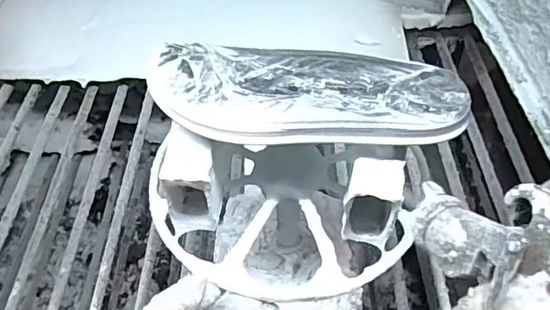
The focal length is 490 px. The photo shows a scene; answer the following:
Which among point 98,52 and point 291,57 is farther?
point 98,52

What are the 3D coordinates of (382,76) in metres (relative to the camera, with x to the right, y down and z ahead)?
(0.088, -0.064, 0.401)

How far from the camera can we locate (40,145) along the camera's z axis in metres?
0.974

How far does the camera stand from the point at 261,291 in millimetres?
430

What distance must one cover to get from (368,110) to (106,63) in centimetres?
79.9

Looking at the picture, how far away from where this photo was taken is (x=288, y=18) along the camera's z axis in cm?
103.0

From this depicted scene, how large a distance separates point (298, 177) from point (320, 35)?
58.5cm

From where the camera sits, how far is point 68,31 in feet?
3.533

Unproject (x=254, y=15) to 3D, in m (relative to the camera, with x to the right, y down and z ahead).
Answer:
(-0.043, -0.294, 1.033)

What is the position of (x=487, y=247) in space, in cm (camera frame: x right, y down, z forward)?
(9.9, 4.3, 22.8)

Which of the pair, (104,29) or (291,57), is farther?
(104,29)

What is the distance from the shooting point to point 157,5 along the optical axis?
108.6 centimetres

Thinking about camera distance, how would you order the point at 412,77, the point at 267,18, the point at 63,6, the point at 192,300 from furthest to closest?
the point at 63,6
the point at 267,18
the point at 412,77
the point at 192,300

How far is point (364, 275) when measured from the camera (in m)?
0.436

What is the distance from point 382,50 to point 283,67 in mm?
641

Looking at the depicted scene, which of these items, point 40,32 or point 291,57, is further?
point 40,32

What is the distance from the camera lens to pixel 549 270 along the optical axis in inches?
7.77

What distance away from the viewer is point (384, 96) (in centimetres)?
38.9

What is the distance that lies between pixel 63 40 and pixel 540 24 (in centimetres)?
91.9

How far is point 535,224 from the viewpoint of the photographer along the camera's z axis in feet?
0.678

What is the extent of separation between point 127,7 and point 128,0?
27 millimetres

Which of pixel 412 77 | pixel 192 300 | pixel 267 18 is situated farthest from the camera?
pixel 267 18

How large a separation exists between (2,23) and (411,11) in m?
0.943
